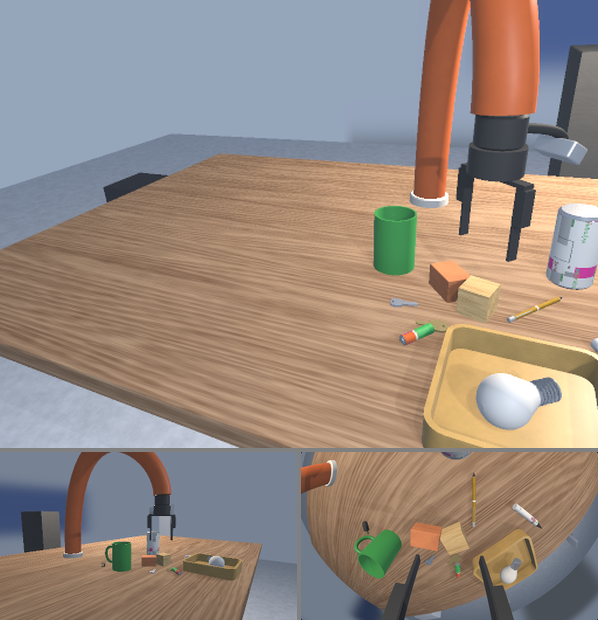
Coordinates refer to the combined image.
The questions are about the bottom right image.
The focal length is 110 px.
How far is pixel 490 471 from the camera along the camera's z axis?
6.69 inches

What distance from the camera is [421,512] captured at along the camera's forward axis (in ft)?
0.714

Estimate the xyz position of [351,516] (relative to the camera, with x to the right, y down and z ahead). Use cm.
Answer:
(-29.7, -6.1, 21.9)

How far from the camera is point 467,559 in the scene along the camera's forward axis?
0.916 ft

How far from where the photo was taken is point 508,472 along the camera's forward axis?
16.6 centimetres

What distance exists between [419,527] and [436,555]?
3.86 inches

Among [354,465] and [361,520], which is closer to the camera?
[354,465]

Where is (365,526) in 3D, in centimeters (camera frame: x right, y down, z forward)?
(-22.8, -2.6, 22.3)

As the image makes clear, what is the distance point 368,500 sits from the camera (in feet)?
0.659

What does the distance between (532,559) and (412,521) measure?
368 millimetres

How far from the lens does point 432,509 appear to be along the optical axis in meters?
0.214

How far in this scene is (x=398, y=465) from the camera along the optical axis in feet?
0.545

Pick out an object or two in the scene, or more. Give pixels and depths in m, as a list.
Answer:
- pen [473,500]: 0.195 m
- block [454,538]: 0.197 m
- key [454,558]: 0.275 m
- marker [525,515]: 0.193 m
- mug [378,552]: 0.175 m
- battery [458,569]: 0.280 m

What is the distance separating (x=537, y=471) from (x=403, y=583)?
0.548m

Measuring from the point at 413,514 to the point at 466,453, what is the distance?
163 millimetres

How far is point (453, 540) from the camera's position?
0.651ft

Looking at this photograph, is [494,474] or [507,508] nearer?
[494,474]

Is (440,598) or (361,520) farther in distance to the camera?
(440,598)
